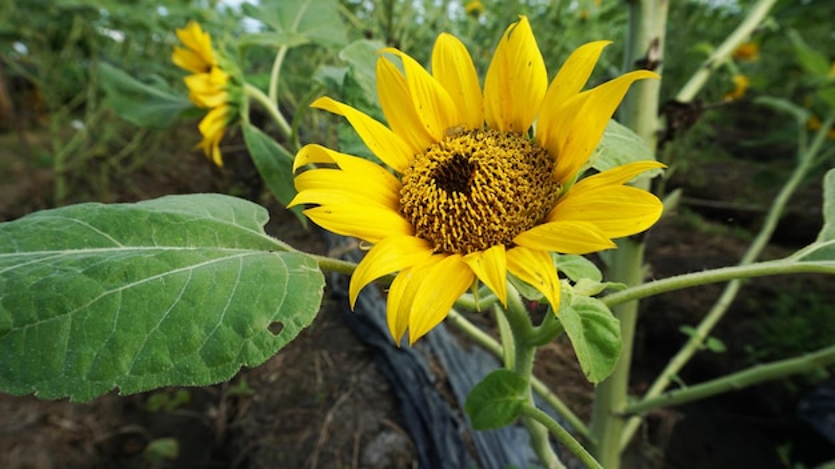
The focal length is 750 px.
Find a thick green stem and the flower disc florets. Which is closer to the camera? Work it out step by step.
Thick green stem: at (732, 284), depth ≈ 53.1 cm
Flower disc florets: at (478, 189), depth ≈ 29.1 cm
Depths: 29.1 < 53.1
Closer to the camera: flower disc florets
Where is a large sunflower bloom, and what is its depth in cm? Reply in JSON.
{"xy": [475, 177], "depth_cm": 29.2}
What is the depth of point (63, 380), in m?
0.251
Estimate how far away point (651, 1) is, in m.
0.412
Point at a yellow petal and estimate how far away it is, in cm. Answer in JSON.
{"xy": [515, 80], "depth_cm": 29.3}
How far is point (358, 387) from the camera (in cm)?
72.1
